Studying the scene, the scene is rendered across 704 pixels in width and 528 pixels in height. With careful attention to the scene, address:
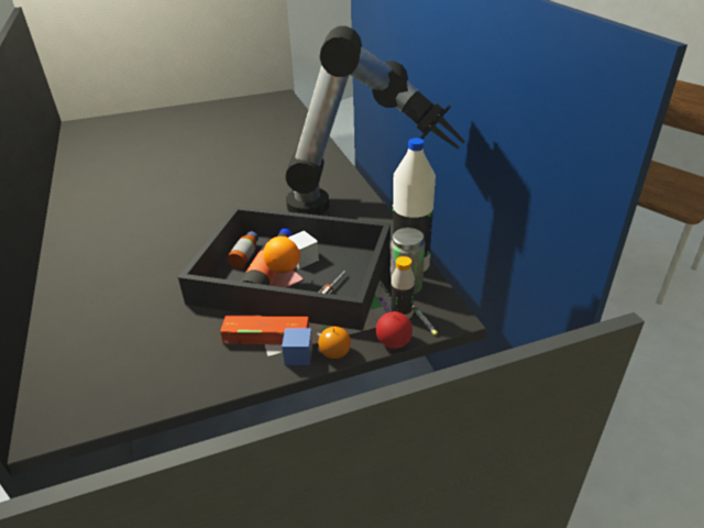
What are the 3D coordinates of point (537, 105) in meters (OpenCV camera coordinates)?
(0.420, -0.361, 1.270)

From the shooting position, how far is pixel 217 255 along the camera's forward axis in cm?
133.0

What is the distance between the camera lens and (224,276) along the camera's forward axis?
1.308 meters

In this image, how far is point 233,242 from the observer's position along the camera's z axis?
1412mm

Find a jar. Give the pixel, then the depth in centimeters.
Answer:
(409, 249), 116.2 centimeters

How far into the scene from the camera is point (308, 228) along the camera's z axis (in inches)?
54.79

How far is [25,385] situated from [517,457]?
0.887 m

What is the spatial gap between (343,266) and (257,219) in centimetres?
26.2

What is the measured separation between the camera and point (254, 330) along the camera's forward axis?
3.644 ft

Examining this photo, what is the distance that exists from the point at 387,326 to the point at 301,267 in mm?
332

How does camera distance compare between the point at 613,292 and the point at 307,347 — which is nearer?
the point at 307,347

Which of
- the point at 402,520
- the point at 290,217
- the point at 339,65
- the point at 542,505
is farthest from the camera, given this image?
the point at 290,217

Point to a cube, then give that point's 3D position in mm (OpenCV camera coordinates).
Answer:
(306,249), at (-107, -35, 1307)

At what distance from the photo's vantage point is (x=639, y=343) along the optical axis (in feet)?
7.735

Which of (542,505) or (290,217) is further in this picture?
(290,217)

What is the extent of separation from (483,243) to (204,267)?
81.6 centimetres

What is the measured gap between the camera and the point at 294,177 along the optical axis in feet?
4.769

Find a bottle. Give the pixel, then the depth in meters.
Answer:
[415, 195], 1.177 meters

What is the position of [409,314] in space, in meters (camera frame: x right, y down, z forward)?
(0.120, 0.105, 1.172)

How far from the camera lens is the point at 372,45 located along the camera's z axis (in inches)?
83.85

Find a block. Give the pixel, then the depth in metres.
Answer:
(297, 347), 1.051 metres
